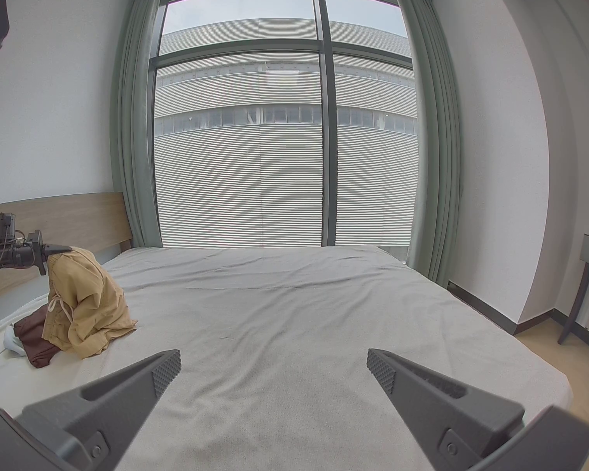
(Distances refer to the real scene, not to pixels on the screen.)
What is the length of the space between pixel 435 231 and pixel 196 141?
2.034 meters

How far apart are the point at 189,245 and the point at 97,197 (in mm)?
799

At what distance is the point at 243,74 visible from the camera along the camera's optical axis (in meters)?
1.352

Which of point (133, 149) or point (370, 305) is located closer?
point (370, 305)

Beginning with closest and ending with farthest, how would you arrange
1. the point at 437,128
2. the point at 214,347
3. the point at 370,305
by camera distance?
the point at 214,347, the point at 370,305, the point at 437,128

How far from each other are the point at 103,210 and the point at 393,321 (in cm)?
178.4

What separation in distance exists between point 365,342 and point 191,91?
1975 mm

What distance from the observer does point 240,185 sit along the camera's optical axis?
151.3 centimetres

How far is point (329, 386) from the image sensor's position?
0.352m

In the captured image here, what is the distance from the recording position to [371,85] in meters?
1.387

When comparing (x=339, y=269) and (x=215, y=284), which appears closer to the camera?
(x=215, y=284)

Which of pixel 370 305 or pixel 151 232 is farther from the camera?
pixel 151 232

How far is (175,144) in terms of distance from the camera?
1.387 meters

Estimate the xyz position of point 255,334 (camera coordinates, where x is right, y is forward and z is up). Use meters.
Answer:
(-0.107, 0.520, -0.278)

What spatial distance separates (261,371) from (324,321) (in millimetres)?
266

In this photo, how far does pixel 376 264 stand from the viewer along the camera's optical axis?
112.9 cm

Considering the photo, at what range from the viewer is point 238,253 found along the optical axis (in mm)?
1312

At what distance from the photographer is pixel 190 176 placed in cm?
144.6

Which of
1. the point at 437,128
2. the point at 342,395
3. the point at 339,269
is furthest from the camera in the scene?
the point at 437,128

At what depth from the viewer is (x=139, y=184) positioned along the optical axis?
1.245 m

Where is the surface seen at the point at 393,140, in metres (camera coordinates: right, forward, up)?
(0.790, 1.461, 0.755)

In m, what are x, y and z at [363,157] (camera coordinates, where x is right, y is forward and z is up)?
(0.529, 1.472, 0.598)

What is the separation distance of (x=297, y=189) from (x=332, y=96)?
29.65 inches
